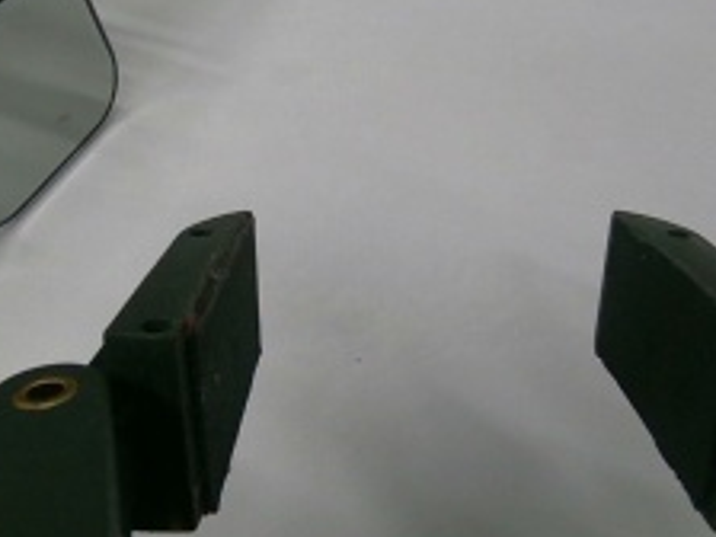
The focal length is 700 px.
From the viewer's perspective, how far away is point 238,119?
0.591 feet

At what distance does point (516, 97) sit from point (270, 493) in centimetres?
11.3

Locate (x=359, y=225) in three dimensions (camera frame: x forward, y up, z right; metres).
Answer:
(0.157, 0.010, 0.001)

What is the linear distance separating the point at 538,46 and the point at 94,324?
133mm

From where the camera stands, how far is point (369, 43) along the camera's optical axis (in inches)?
7.60

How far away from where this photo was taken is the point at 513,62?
0.600 ft

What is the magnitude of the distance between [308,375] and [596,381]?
2.17 inches

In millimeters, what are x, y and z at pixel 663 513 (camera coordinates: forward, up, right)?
(117, -41, 51)

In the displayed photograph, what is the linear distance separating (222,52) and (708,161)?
0.431 ft

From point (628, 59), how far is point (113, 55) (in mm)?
144

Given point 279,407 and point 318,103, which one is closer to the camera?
point 279,407

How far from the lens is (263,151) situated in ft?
0.567

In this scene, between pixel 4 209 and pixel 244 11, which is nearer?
pixel 4 209

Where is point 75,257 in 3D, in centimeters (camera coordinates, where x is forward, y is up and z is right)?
(16.0, 0.3, -6.5)

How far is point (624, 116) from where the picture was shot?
168 millimetres

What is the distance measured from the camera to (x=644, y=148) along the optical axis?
0.162 m

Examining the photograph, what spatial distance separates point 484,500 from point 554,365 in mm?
30

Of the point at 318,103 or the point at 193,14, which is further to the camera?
the point at 193,14

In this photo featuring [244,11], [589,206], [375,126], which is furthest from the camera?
[244,11]

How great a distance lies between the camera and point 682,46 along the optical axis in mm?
181

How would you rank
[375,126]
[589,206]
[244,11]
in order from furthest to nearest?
[244,11]
[375,126]
[589,206]

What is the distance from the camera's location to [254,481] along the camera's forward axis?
0.127 metres

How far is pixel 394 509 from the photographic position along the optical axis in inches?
4.77
